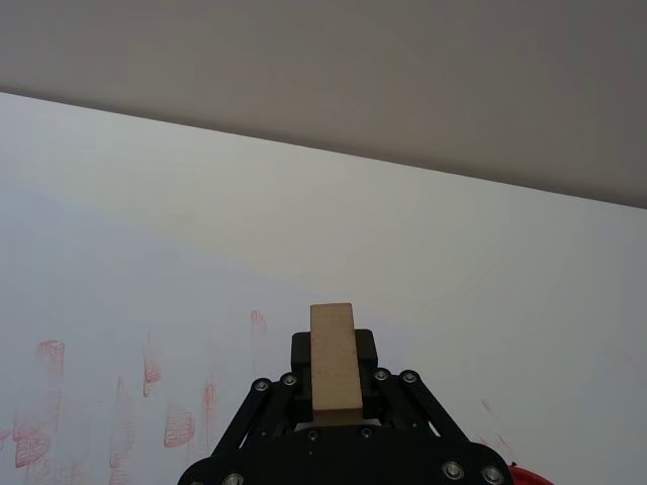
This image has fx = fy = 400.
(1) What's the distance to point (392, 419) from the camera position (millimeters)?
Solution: I'd estimate 132 millimetres.
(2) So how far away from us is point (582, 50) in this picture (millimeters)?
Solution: 218 millimetres.
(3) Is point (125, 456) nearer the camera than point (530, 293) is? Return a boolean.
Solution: true
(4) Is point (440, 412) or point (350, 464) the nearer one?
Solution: Point (350, 464), it seems.
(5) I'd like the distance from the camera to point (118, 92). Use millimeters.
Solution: It's about 350 millimetres away.
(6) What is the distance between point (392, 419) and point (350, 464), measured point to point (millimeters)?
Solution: It's about 35 millimetres.
